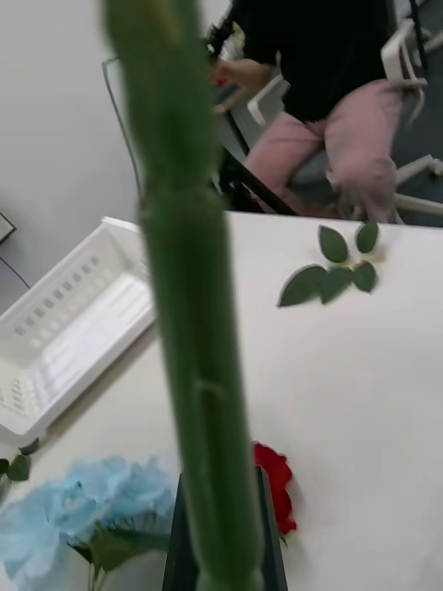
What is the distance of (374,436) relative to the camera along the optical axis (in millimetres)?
302

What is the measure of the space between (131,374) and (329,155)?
1062mm

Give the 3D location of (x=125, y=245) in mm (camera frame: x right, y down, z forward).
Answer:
(-182, -103, 721)

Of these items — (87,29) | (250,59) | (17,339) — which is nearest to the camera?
(17,339)

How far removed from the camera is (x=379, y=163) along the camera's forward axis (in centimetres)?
112.3

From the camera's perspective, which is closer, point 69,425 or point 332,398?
point 332,398

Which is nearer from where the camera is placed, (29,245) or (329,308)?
(329,308)

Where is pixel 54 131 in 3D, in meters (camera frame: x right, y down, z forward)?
(-0.912, -0.932, 2.027)

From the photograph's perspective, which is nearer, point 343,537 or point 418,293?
point 343,537

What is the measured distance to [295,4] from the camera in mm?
1079

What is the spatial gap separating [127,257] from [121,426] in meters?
0.394

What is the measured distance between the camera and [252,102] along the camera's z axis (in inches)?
55.39

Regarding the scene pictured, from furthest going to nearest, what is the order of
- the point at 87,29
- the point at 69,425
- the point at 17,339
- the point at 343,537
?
the point at 87,29
the point at 17,339
the point at 69,425
the point at 343,537

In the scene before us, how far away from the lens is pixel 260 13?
1137 millimetres

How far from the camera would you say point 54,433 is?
540 mm

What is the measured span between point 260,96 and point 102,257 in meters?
1.047

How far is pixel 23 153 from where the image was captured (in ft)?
6.446

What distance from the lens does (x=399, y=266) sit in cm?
41.3

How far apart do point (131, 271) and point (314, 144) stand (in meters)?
0.928

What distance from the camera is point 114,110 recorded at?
218.4 centimetres

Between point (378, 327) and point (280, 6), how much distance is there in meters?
1.175

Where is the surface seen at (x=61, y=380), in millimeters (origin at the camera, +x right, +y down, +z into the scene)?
(-267, 144, 620)

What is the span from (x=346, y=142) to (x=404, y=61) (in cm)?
30.2
